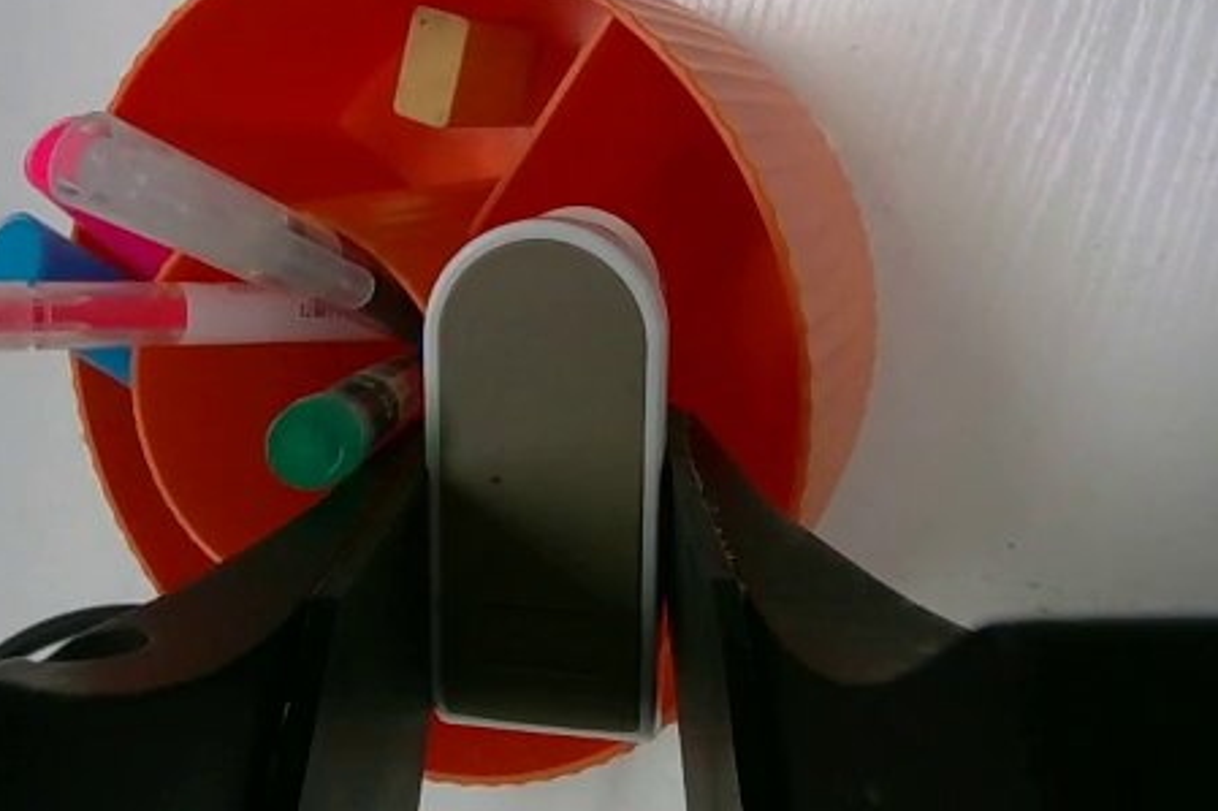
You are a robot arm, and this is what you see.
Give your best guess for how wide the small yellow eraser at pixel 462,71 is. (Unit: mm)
About 19mm across.
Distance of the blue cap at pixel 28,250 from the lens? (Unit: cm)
Estimated at 18.4cm.
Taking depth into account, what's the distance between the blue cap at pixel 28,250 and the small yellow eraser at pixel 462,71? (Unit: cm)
They're about 8.2cm apart.
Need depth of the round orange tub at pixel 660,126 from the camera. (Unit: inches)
It's roughly 8.0in from the lens.
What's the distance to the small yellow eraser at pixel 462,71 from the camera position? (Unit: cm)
It's roughly 20.1cm from the lens.
